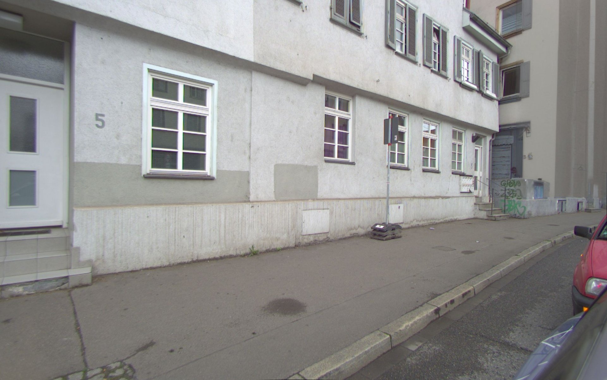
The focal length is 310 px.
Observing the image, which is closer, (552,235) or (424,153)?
(552,235)

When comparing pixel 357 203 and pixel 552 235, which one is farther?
pixel 552 235

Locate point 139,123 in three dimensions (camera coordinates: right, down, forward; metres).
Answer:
(-2.47, -0.92, 4.83)

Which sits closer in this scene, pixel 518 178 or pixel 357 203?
pixel 357 203

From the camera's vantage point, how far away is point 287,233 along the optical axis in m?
6.41

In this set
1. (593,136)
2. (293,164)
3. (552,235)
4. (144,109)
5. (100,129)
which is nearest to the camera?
(100,129)

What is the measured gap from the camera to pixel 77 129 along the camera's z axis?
4352 millimetres

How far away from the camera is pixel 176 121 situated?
5.27 meters

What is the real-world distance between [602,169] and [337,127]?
17.9m

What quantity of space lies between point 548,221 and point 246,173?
11.8 metres

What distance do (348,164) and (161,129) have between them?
4.43 meters

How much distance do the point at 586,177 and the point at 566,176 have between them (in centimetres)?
201

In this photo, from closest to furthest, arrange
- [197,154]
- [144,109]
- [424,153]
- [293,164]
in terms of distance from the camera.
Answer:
[144,109] → [197,154] → [293,164] → [424,153]

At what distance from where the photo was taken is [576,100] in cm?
1556

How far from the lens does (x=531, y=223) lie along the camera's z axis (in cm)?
1096

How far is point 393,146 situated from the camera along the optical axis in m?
9.29

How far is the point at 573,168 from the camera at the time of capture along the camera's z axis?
15193mm

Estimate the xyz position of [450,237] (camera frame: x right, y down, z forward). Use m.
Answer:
(3.85, 1.25, 8.00)

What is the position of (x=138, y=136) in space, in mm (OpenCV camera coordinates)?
(-2470, -741, 4832)

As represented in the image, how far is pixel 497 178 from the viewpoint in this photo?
14.3 m

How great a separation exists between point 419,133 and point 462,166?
340 centimetres

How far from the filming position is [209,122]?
5625 millimetres

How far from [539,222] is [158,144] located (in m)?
12.9
